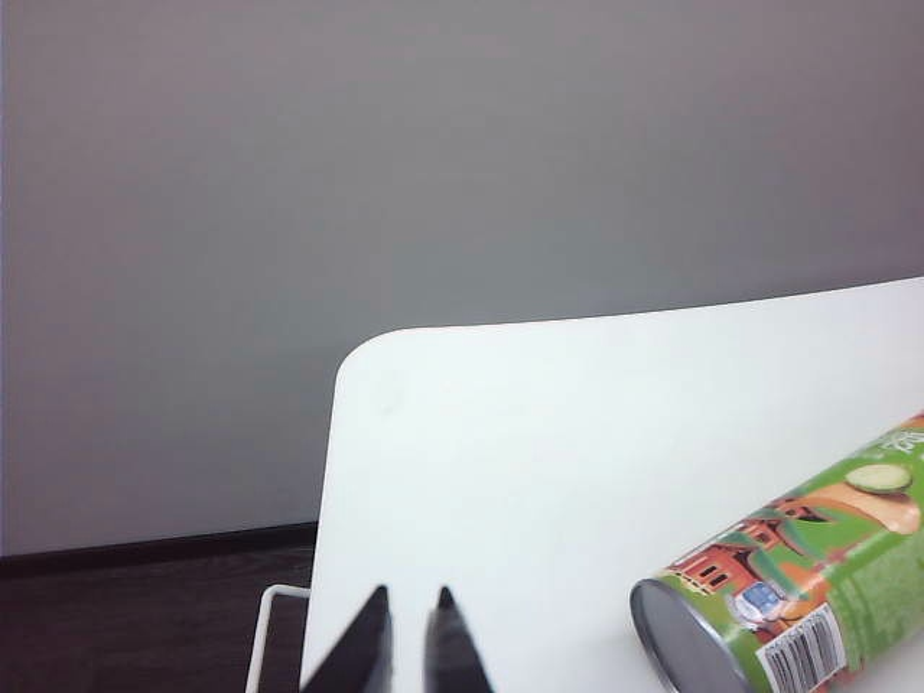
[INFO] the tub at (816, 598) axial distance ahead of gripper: 0.09 metres
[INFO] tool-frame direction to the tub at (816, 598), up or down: down
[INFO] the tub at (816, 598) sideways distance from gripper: right: 0.13 metres
